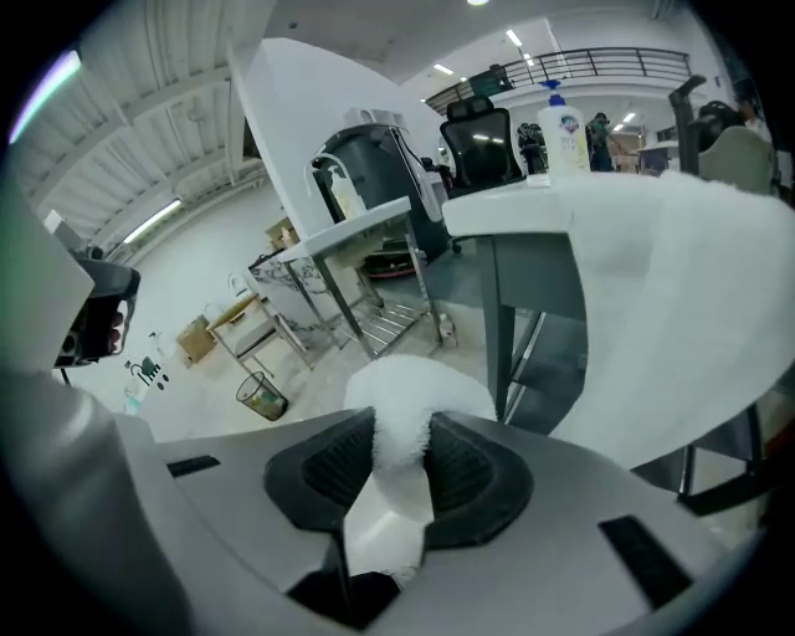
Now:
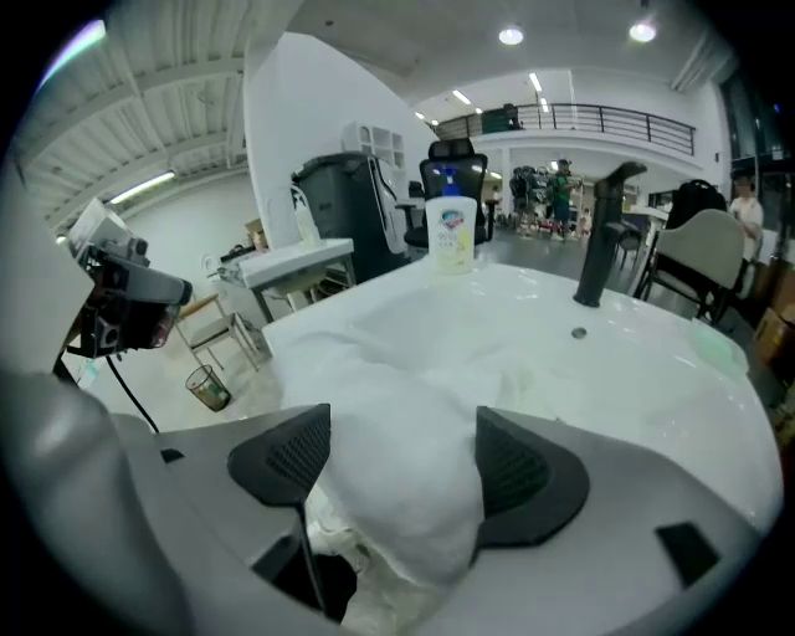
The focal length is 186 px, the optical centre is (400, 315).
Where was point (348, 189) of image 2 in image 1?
[377, 160]
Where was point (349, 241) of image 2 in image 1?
[406, 199]
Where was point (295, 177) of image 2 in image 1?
[315, 161]
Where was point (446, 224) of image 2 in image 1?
[566, 128]
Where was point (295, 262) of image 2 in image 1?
[353, 224]
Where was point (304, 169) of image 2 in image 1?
[328, 146]
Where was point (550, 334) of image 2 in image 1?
out of view
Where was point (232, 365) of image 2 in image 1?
[284, 369]
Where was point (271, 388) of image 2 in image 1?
[332, 385]
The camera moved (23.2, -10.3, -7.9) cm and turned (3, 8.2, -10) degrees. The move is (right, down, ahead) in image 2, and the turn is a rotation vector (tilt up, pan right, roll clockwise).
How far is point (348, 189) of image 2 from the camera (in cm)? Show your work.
Same point in image 1: (377, 160)
Lens distortion: too large to triangulate
Depth by eye ~ 105.8 cm
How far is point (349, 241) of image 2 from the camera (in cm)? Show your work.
Same point in image 1: (406, 199)
Lens distortion: too large to triangulate
Depth by eye ~ 80.8 cm
